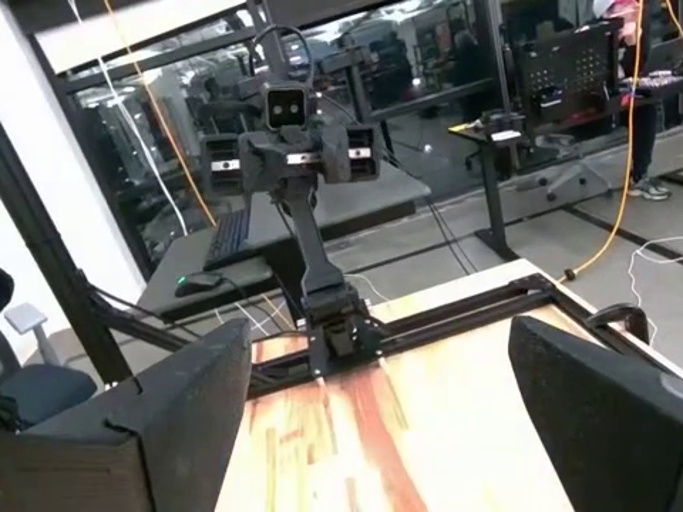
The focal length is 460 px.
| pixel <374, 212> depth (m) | 1.11 |
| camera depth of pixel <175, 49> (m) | 3.46 |
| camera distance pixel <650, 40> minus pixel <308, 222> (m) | 1.91 |
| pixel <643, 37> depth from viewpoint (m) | 2.41 |
